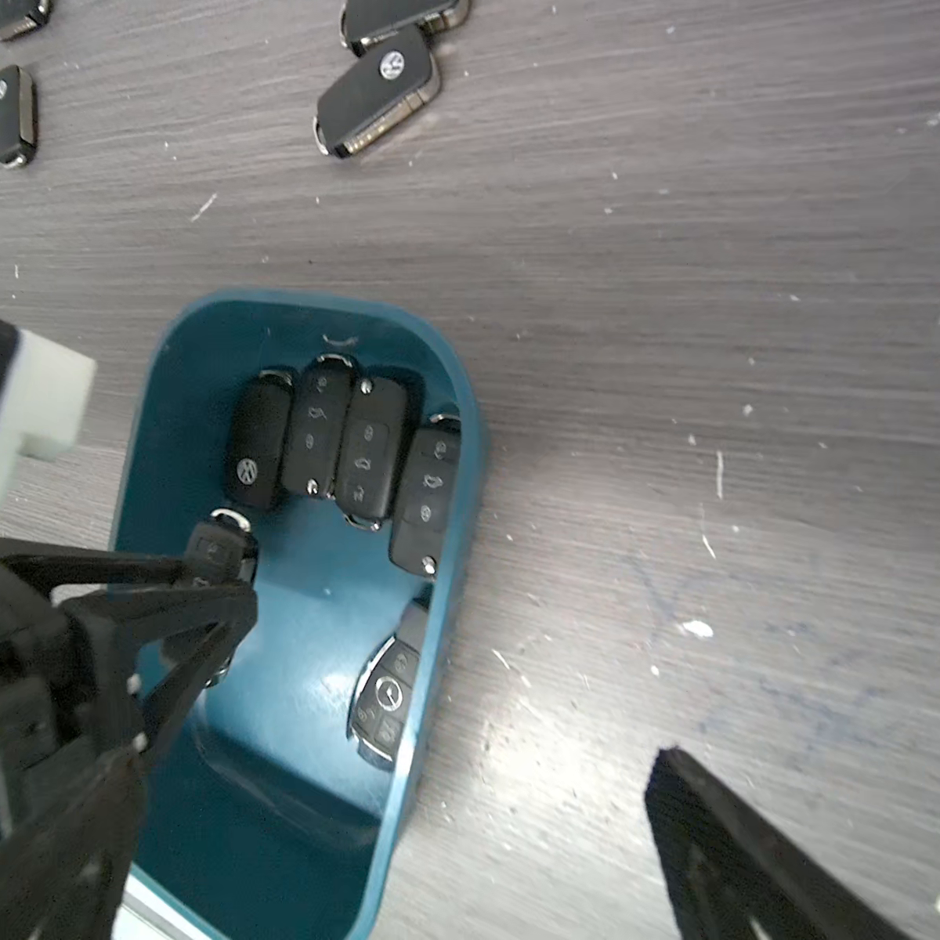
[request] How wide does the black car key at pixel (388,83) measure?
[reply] The black car key at pixel (388,83): about 37 millimetres.
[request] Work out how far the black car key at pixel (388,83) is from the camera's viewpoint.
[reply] Maybe 258 millimetres.
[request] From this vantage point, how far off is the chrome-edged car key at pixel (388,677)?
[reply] 240 millimetres.
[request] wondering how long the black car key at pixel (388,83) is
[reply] My estimate is 68 millimetres.
